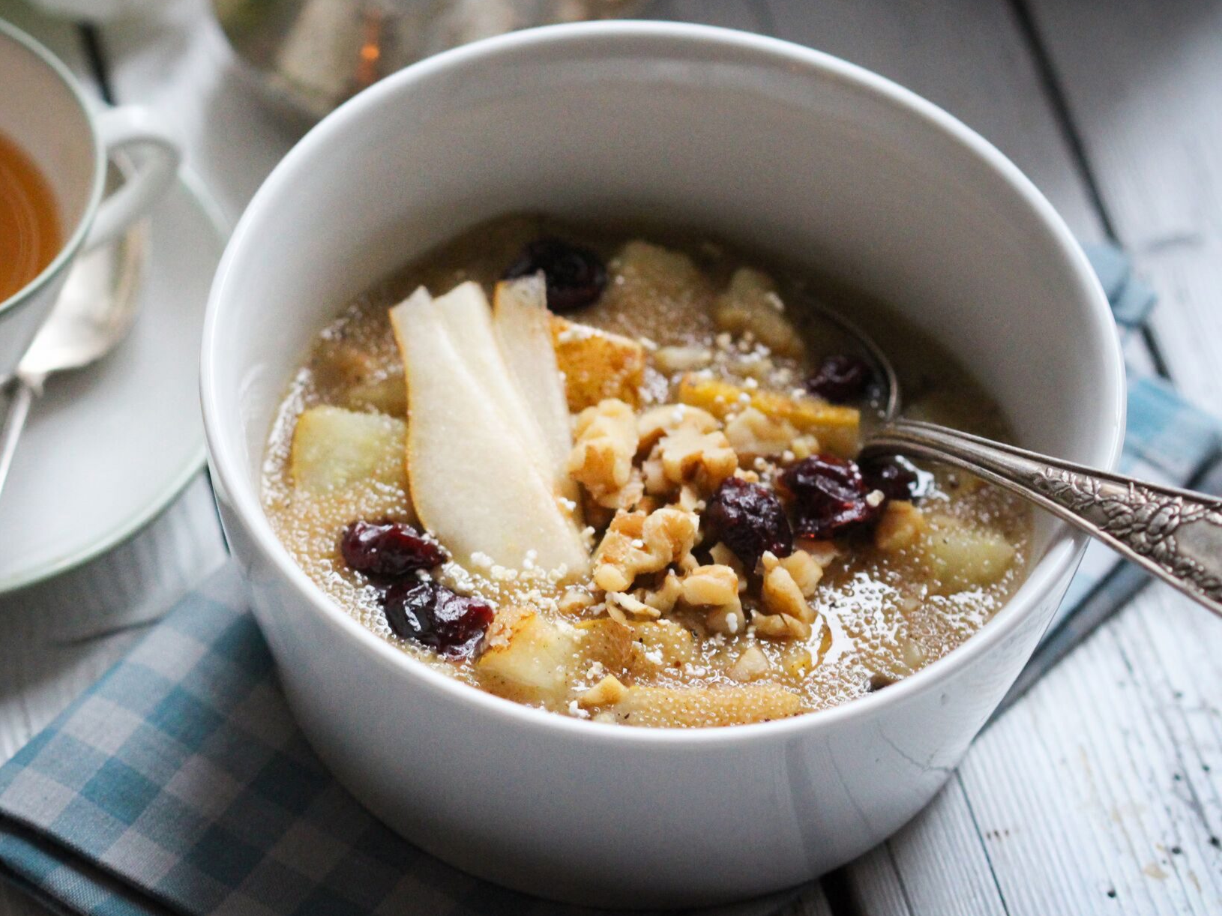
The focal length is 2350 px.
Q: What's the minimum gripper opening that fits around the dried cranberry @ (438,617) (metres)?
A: 0.010 metres
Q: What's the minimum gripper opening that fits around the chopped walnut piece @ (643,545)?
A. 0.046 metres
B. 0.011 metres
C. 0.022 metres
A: B.
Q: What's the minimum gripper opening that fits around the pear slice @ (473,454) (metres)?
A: 0.023 metres
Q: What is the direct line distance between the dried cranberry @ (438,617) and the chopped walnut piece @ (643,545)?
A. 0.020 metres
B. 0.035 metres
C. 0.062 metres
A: B.
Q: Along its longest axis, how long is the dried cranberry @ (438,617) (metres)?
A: 0.017 metres
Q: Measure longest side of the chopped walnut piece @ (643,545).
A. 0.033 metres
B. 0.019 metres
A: B.
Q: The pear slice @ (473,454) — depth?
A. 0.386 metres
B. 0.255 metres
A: A.
